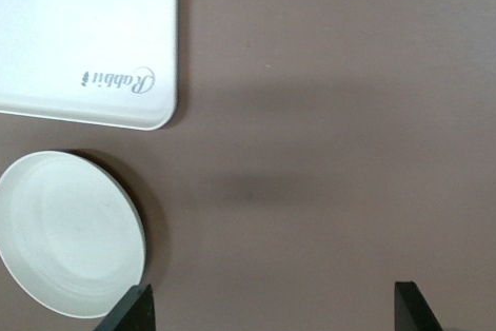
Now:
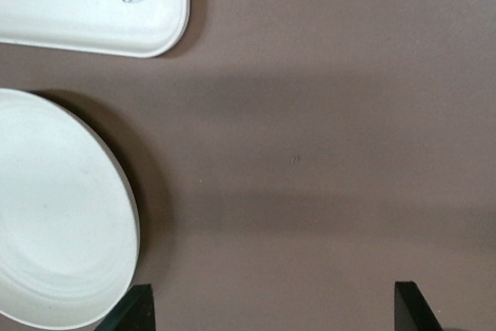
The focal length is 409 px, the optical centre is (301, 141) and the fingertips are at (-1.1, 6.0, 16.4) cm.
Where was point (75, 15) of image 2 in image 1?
[101, 100]
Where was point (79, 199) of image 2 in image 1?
[102, 224]
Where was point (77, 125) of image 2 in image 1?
[101, 173]
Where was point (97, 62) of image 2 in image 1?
[116, 133]
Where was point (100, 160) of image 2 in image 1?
[117, 197]
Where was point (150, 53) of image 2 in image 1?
[151, 127]
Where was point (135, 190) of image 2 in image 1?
[142, 218]
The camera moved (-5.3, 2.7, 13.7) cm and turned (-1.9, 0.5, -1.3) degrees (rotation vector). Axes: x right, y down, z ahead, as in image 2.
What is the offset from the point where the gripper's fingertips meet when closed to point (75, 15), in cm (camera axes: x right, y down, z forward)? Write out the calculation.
Same point in image 1: (101, 100)
Lens distortion: small
With the camera's turn undone = (101, 100) rotated by (1.9, -0.5, 1.3) degrees = (97, 81)
Parallax in y = 81 − 15 = 66 px
Pixels from centre = 81 − 141 = -60 px
Depth = (focal length × move down − pixels from centre × move ahead) ÷ parallax = (409 × 2.7 − (-60) × 13.7) ÷ 66 = (1104.3 − (-822)) ÷ 66 = 1926.3 ÷ 66 = 29.2 cm
Right of the camera ≈ -16.4 cm
Down from the camera ≈ -9.1 cm
Offset = (right, down, depth) − fingertips = (-16.4, -9.1, 29.2) − (-1.1, 6.0, 16.4) = (-15.3, -15.1, 12.8) cm
Between the fingers? no
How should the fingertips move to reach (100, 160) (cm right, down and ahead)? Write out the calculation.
Same point in image 1: (117, 197)
Lens distortion: small
With the camera's turn undone = (117, 197) rotated by (1.9, -0.5, 1.3) degrees = (112, 179)
Parallax in y = 179 − 160 = 19 px
Pixels from centre = 179 − 141 = 38 px
Depth = (focal length × move down − pixels from centre × move ahead) ÷ parallax = (409 × 2.7 − 38 × 13.7) ÷ 19 = (1104.3 − 520.6) ÷ 19 = 583.7 ÷ 19 = 30.7 cm
Right of the camera = (x − centre x) × depth ÷ focal length = (100 − 301) × 30.7 ÷ 409 = -15.1 cm
Down from the camera = (y − centre y) × depth ÷ focal length = (160 − 141) × 30.7 ÷ 409 = 1.4 cm
Offset = (right, down, depth) − fingertips = (-15.1, 1.4, 30.7) − (-1.1, 6.0, 16.4) = (-14.0, -4.6, 14.3) cm
Between the fingers? no
